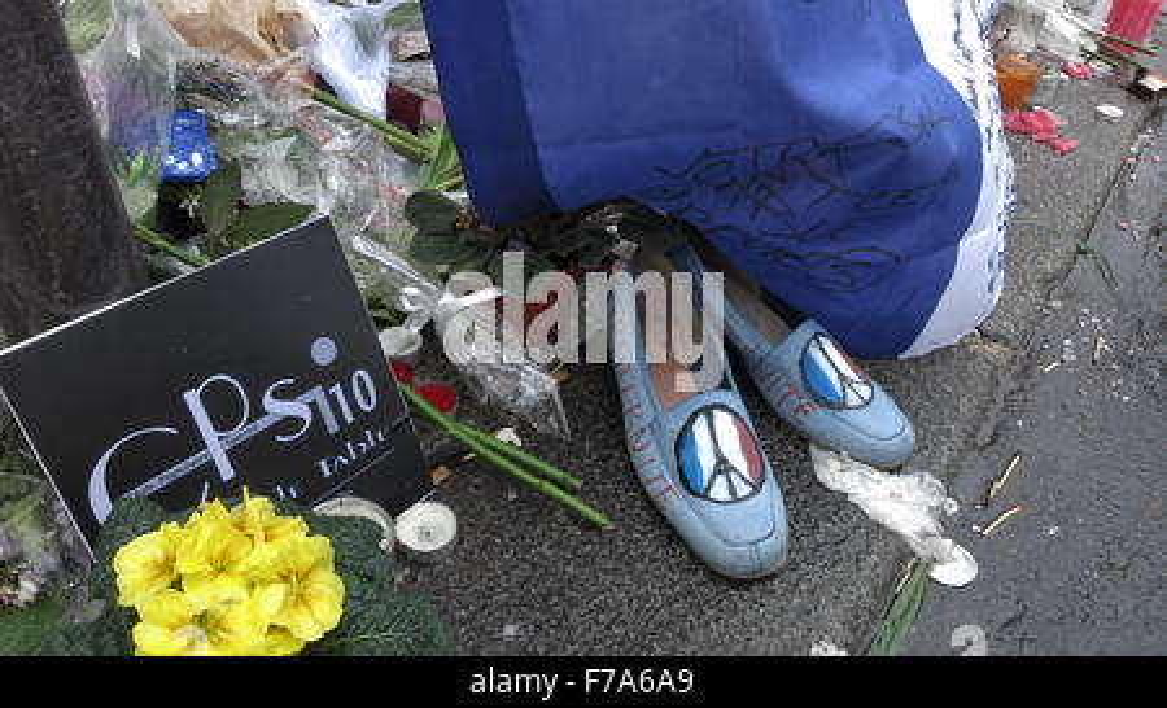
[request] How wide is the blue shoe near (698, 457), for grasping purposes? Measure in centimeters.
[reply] 9
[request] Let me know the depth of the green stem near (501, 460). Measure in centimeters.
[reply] 92
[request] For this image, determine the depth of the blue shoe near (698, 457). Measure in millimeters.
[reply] 923
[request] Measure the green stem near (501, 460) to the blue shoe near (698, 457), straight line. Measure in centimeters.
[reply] 14
